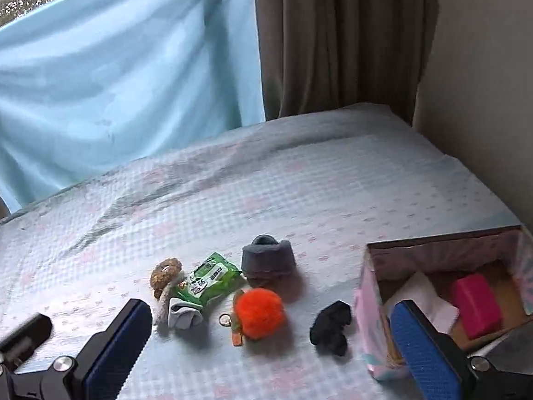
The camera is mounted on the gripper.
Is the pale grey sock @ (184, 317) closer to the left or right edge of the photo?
Left

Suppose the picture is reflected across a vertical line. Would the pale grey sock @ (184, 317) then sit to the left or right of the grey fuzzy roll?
Right

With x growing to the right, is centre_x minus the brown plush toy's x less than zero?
No

